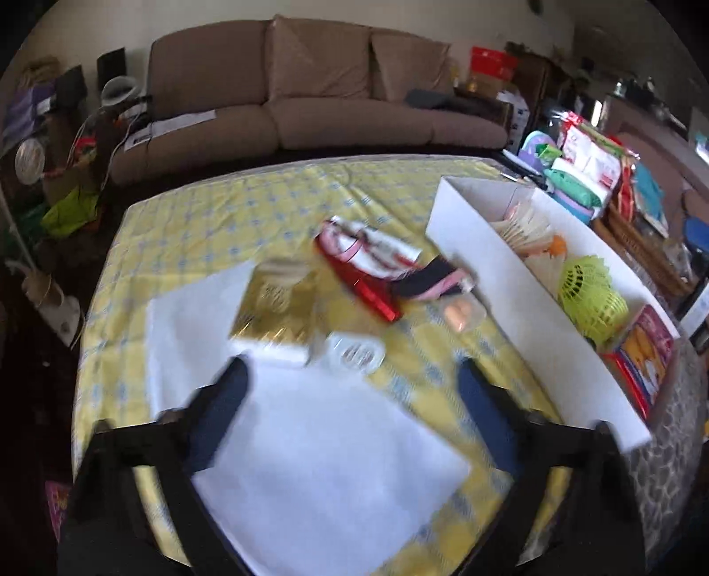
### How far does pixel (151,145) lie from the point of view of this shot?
60.4 cm

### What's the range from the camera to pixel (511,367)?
18.5 cm

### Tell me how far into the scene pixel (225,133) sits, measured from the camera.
70.6 cm

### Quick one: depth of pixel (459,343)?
20.1 cm

